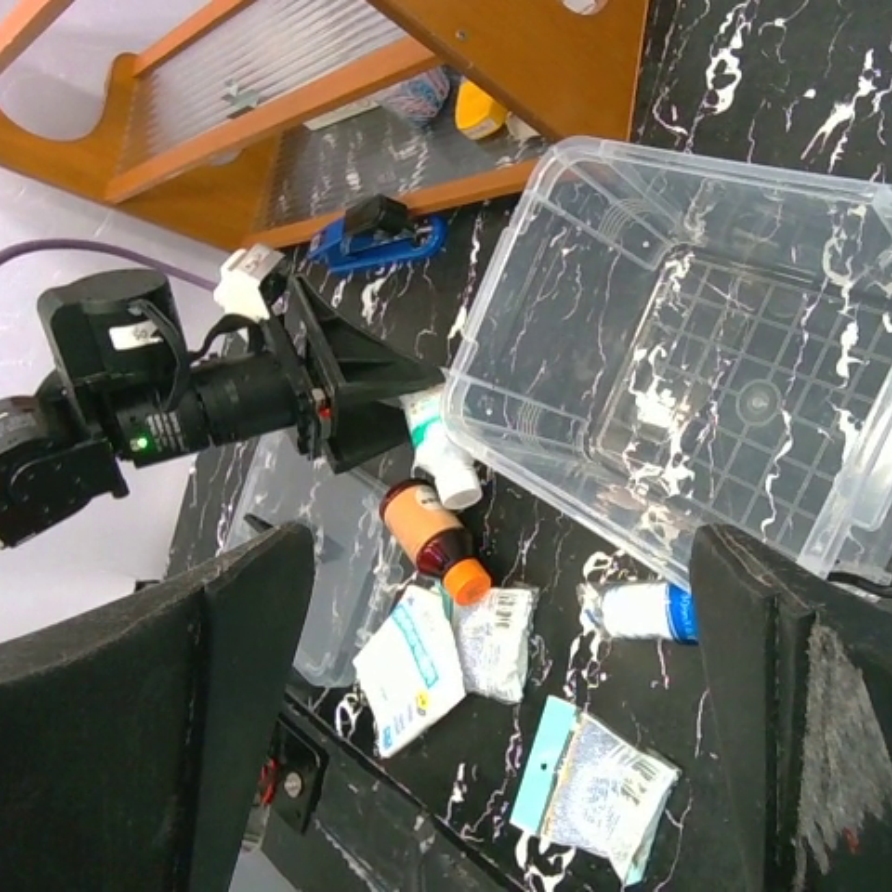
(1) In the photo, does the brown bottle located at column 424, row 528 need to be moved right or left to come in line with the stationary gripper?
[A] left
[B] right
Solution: [B]
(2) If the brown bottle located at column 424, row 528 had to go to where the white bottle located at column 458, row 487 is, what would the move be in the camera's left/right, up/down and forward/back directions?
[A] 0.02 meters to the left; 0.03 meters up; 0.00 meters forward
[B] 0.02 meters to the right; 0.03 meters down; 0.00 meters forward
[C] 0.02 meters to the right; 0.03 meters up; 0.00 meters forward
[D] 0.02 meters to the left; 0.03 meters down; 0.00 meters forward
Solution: [C]
